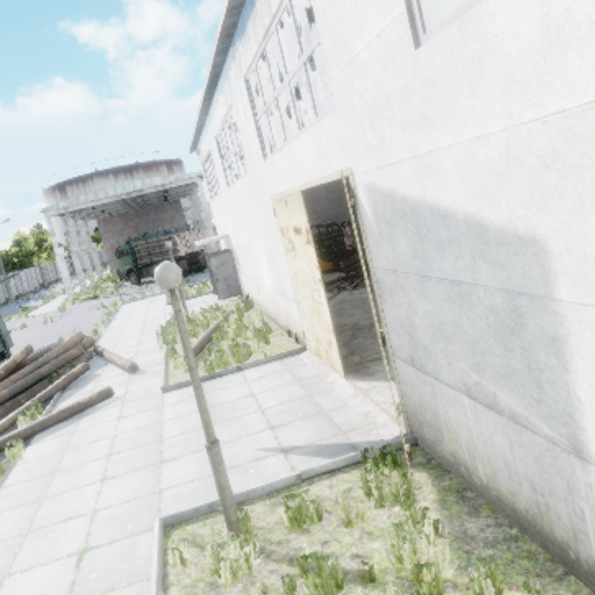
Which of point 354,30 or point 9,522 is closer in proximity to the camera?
point 354,30

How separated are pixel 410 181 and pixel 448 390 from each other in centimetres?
250

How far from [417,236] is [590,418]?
256cm

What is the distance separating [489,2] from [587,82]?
1084mm

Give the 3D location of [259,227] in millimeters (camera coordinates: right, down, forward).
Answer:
(-1189, -2179, 15648)

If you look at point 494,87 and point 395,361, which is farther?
point 395,361

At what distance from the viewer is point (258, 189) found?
14.3 meters

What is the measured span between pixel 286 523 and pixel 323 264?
19.2 m

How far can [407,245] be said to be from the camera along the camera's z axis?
6.33 metres

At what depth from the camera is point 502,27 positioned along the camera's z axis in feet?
12.4

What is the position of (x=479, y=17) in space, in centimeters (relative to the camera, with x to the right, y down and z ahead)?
(137, -215, 398)

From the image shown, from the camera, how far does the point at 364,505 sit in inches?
247

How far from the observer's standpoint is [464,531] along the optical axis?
19.4 ft

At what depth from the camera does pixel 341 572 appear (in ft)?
17.7

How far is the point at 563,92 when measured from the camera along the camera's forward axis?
3.48 metres

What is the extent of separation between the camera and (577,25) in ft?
10.5

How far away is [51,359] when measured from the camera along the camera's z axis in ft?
54.6

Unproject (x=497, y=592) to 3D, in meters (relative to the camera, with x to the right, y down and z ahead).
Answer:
(1.70, 2.53, 4.94)

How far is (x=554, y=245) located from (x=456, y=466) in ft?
12.3

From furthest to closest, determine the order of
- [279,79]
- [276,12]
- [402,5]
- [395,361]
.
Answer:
[279,79] > [276,12] > [395,361] > [402,5]

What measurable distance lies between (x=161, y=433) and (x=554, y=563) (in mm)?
7202

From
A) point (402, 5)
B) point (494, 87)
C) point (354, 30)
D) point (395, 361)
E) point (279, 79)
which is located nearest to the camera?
point (494, 87)

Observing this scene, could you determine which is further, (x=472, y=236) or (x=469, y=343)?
(x=469, y=343)
